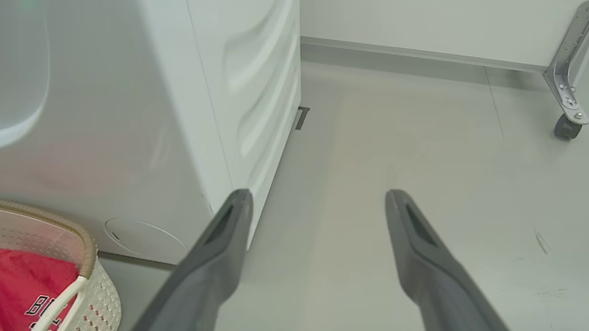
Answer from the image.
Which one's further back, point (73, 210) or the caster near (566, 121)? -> the caster near (566, 121)
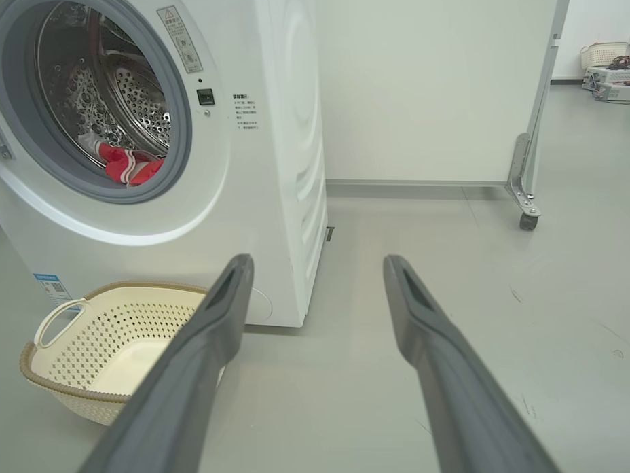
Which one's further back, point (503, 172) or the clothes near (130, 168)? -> point (503, 172)
